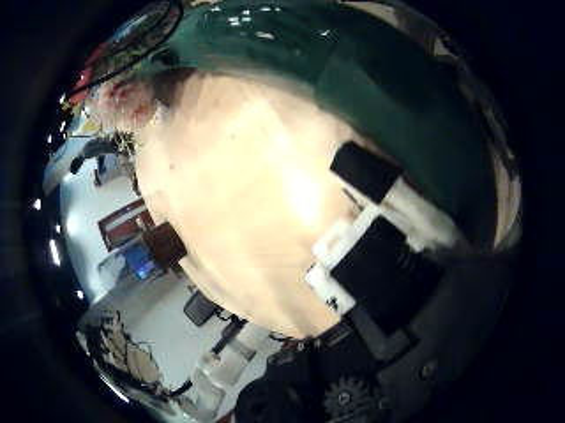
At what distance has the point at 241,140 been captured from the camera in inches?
3.37

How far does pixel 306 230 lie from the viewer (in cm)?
9.1

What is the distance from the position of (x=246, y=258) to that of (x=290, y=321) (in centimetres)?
15.2

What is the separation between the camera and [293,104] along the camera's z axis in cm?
6.0

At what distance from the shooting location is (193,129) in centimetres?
10.5

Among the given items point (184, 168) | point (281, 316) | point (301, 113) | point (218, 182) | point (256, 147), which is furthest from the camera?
point (281, 316)

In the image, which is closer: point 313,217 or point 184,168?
point 313,217

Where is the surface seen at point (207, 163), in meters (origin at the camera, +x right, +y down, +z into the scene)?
(-0.067, -0.043, 0.113)

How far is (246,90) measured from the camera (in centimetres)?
6.7

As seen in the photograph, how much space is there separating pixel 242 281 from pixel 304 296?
0.10 metres

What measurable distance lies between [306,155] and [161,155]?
0.24 m

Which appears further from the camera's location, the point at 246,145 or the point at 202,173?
the point at 202,173

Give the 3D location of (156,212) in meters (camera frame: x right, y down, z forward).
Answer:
(-0.436, 0.013, 0.368)

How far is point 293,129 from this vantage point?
67 mm

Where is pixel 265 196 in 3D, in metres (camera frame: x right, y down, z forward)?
(-0.009, -0.009, 0.096)

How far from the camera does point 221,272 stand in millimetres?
222

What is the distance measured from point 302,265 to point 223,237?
0.10 m

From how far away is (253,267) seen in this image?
0.15m

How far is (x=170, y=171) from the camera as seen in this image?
16.9 cm

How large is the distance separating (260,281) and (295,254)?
3.35 inches

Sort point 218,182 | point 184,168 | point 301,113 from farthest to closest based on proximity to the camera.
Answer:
point 184,168, point 218,182, point 301,113

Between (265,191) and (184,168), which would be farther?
(184,168)

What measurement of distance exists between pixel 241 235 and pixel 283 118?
11.1cm
